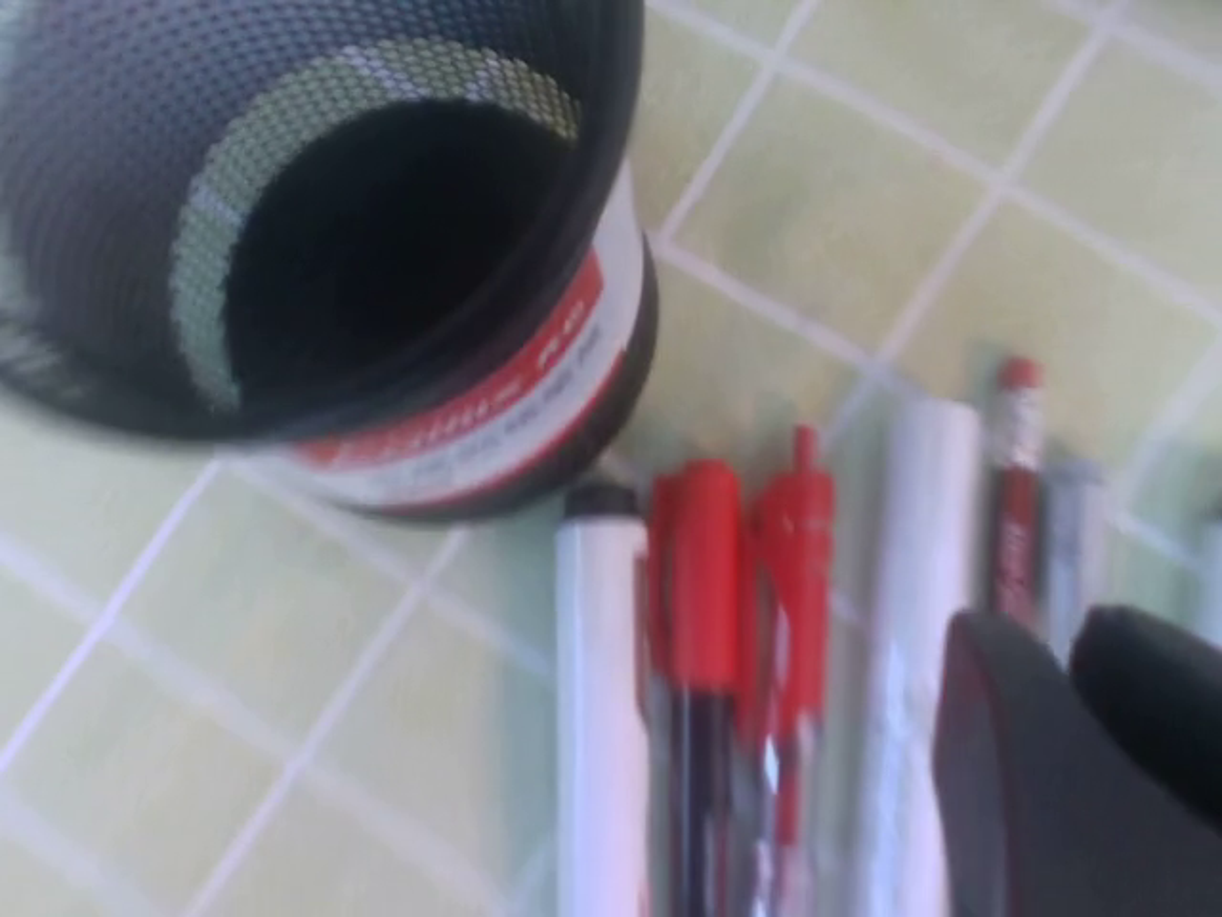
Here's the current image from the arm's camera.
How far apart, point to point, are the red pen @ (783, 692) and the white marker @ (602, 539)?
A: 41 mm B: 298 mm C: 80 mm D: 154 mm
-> A
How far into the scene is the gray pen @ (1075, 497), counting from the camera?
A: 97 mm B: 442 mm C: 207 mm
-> C
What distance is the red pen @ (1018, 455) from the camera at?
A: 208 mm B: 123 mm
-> A
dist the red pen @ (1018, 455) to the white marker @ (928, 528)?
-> 23 mm.
